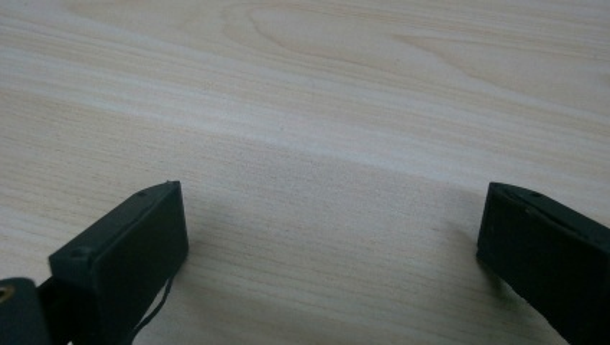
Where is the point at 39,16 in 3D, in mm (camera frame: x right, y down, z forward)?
(-129, -77, 152)

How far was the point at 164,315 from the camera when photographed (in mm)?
91

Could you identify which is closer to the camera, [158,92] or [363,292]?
[363,292]

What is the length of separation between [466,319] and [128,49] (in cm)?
17.0

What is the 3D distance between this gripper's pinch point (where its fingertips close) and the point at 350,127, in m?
0.030

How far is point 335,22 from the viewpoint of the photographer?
15.1 centimetres

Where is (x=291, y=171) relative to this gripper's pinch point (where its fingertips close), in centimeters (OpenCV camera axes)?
(-1.4, -0.9, 0.1)

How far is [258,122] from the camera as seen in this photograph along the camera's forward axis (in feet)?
0.404

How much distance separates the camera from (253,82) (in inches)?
5.23

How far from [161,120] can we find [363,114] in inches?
3.16

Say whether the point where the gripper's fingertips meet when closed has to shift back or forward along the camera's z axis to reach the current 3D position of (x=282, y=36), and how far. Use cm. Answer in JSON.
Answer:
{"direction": "forward", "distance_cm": 3.4}

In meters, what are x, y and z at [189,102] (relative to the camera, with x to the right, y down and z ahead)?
(-0.047, -0.029, 0.128)

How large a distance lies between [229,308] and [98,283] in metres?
0.045

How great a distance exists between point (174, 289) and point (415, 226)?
79 mm

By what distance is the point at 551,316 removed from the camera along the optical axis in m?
0.067

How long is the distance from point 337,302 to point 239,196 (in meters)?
0.047

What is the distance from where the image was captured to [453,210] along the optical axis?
10.7 cm

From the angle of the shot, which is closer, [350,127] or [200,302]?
[200,302]

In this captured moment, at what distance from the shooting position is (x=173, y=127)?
0.401 ft

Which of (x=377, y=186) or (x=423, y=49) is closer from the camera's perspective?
(x=377, y=186)

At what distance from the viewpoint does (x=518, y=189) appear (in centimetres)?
7.9

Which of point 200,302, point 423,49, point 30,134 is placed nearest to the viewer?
point 200,302

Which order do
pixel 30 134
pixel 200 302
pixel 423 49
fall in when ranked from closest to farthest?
pixel 200 302, pixel 30 134, pixel 423 49

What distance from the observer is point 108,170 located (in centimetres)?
11.3

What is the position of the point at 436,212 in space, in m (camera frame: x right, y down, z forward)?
(0.045, 0.013, 0.107)

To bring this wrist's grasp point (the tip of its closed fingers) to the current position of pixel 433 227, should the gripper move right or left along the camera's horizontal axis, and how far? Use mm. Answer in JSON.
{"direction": "right", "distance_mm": 34}

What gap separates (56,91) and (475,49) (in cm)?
18.5
